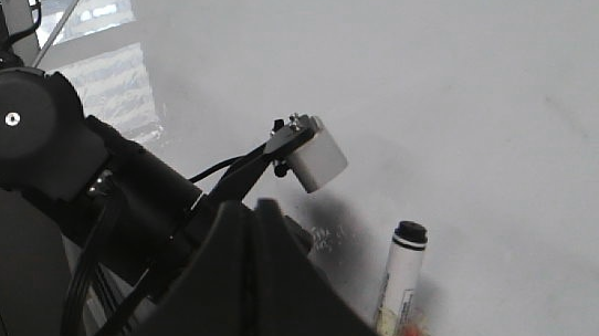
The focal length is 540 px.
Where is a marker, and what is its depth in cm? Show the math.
Position in the image: (408, 245)
Edge pixels: (385, 278), (416, 285)
Size in the image = √((416 − 385)² + (285 − 278)²) = 32 px
Actual size ≈ 1.5 cm
Depth = focal length × actual size / size in the image = 540 × 1.5 / 32 = 25.3 cm
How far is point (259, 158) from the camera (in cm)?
26.9
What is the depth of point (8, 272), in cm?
104.7
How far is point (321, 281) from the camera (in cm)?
8.0
